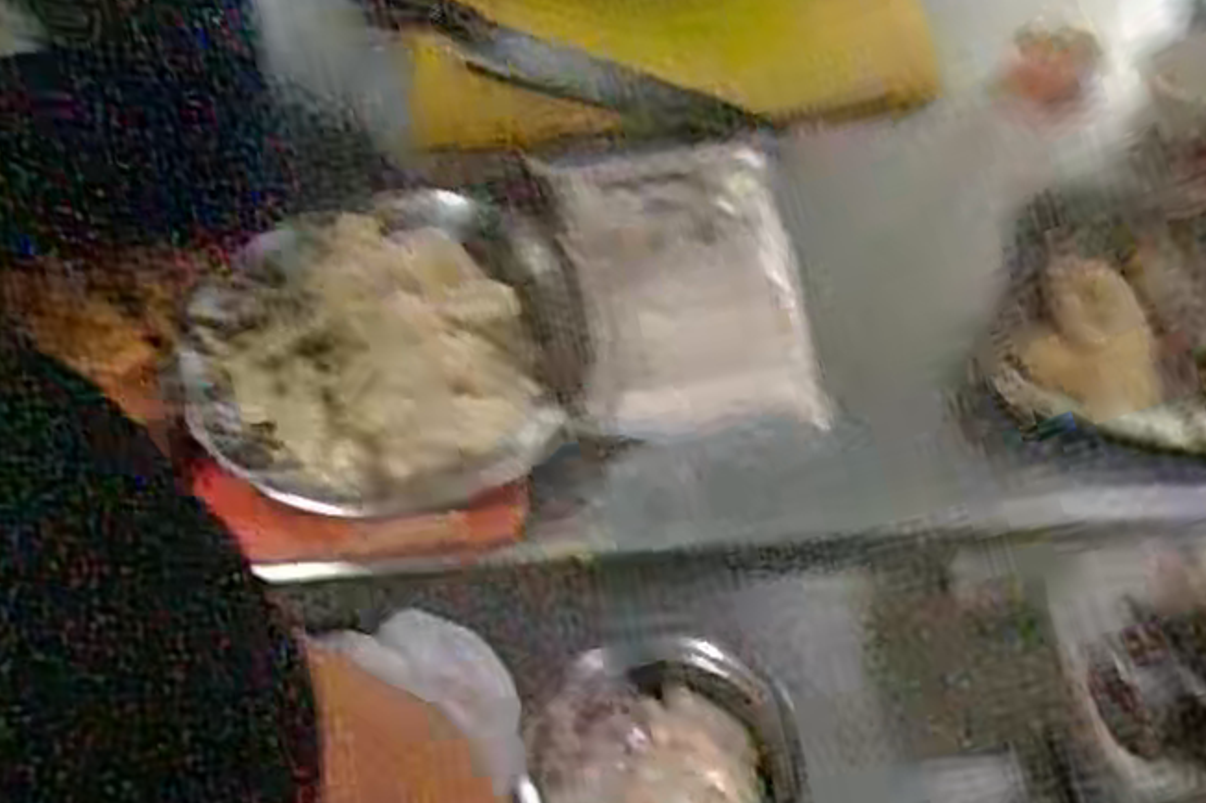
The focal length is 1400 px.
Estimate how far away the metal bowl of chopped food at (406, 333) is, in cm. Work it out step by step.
Opposite edges: (174, 353), (585, 353)
Physical size ≈ 23.0 cm
Apparent size = 585 − 174 = 411 px
Depth = focal length × physical size / apparent size = 1400 × 23.0 / 411 = 78.3 cm
